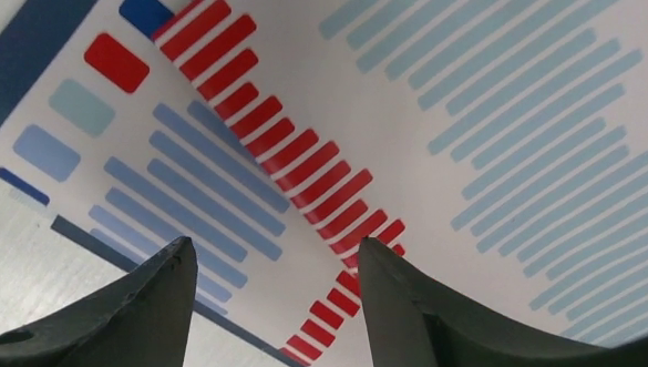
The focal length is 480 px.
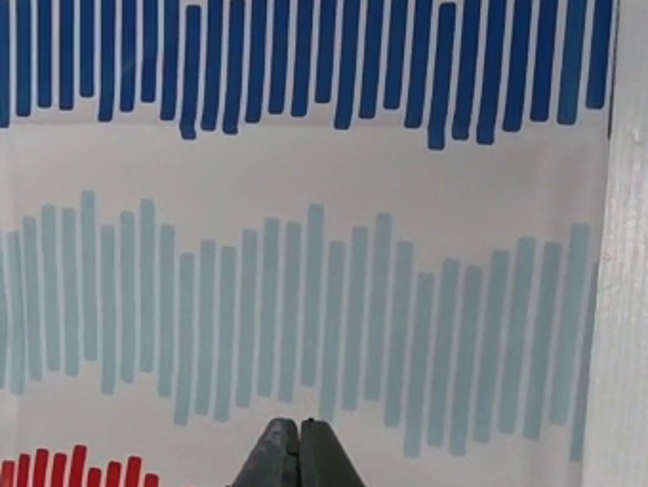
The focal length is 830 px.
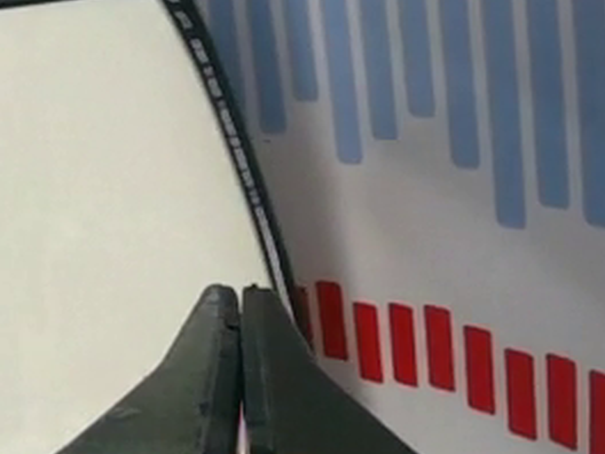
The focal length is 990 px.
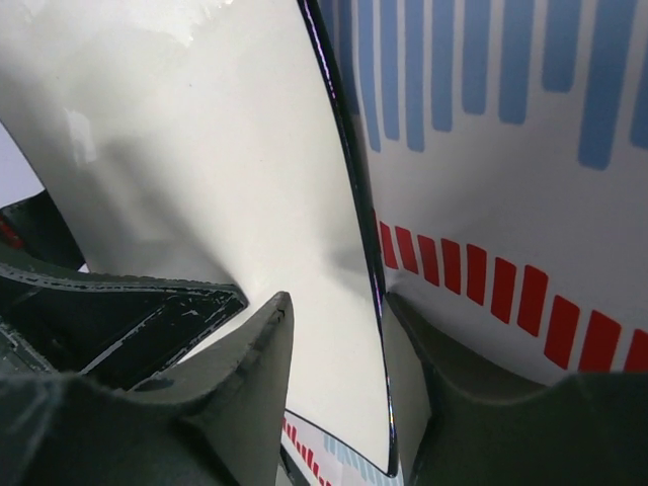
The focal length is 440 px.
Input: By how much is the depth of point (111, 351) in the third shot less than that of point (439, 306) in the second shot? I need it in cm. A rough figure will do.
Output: 6 centimetres.
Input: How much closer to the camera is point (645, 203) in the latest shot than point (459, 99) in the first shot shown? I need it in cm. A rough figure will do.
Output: 10 centimetres.
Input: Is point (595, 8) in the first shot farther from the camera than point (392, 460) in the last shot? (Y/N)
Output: N.
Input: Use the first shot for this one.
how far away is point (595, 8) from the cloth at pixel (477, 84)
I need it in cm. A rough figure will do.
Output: Approx. 4 centimetres.
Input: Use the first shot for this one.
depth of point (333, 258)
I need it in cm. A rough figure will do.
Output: Approx. 19 centimetres.
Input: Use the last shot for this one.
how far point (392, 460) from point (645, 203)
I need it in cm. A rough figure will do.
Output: Approx. 17 centimetres.
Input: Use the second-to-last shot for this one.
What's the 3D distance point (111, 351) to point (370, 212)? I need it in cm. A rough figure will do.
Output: Approx. 8 centimetres.
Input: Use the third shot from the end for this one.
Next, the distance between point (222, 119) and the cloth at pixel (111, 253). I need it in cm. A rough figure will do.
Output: Approx. 7 centimetres.
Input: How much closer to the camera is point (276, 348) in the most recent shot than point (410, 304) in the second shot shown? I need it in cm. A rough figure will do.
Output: 18 centimetres.
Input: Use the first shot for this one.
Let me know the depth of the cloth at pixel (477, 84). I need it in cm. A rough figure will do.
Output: Approx. 17 centimetres.
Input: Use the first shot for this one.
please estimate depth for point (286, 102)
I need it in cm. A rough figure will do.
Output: Approx. 15 centimetres.
